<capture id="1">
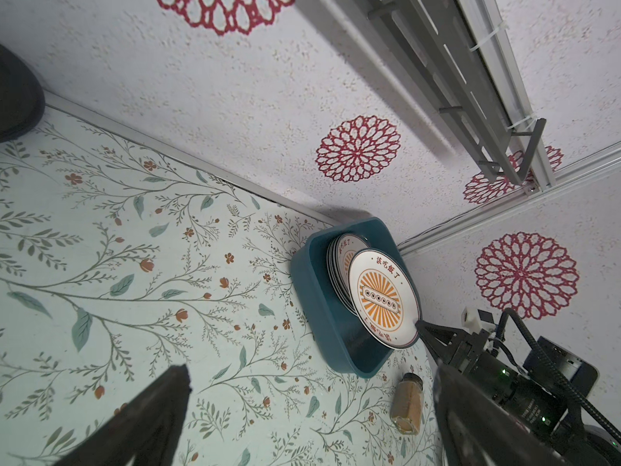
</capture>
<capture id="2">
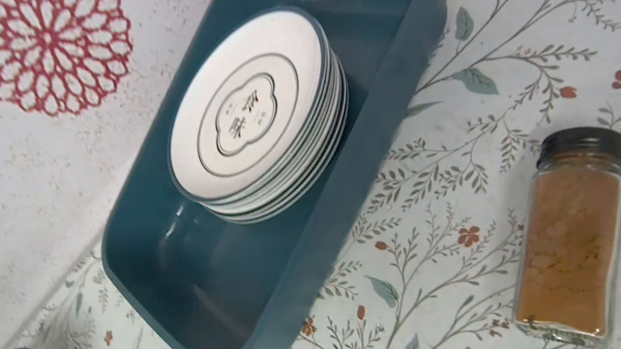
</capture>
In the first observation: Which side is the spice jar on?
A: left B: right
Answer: B
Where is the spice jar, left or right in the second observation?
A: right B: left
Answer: A
